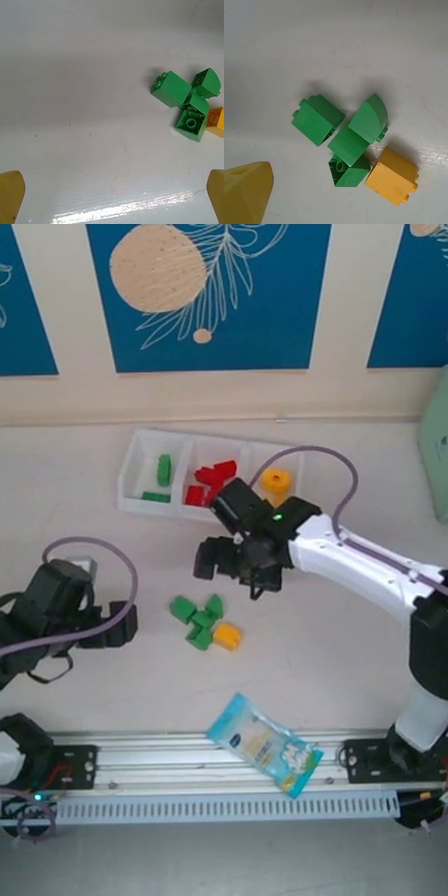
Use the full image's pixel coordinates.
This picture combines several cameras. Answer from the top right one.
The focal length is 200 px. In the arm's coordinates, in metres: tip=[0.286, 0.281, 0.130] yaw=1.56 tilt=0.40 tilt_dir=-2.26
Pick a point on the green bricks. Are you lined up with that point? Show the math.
Green bricks: at (344, 134)
Spot straight below the gripper: (400, 110)
Error right in the picture ≈ -0.050 m
Error up in the picture ≈ -0.024 m
Picture right, in the arm's axes = (cos(yaw), sin(yaw)) = (cos(1.56), sin(1.56)) = (0.011, 1.000)
Picture up, in the arm's axes = (-sin(yaw), cos(yaw)) = (-1.000, 0.011)
Move = error right × picture right + error up × picture up = -0.050 × (0.011, 1.000) + (-0.024) × (-1.000, 0.011) = (0.023, -0.050) m
Target = tip + move = (0.286, 0.281) + (0.023, -0.050) = (0.309, 0.231) m
Length of the move = √(0.023² + (-0.050)²) = 0.055 m
Lined up (within 0.02 m)? 0.055 ≥ 0.02, so no
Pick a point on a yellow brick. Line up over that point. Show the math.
Yellow brick: at (392, 177)
Spot straight below the gripper: (400, 110)
Error right in the picture ≈ 0.000 m
Error up in the picture ≈ -0.056 m
Picture right, in the arm's axes = (cos(yaw), sin(yaw)) = (cos(1.56), sin(1.56)) = (0.011, 1.000)
Picture up, in the arm's axes = (-sin(yaw), cos(yaw)) = (-1.000, 0.011)
Move = error right × picture right + error up × picture up = 0.000 × (0.011, 1.000) + (-0.056) × (-1.000, 0.011) = (0.056, -0.001) m
Target = tip + move = (0.286, 0.281) + (0.056, -0.001) = (0.342, 0.280) m
Length of the move = √(0.056² + (-0.001)²) = 0.056 m
Lined up already (within 0.02 m)? 0.056 ≥ 0.02, so no
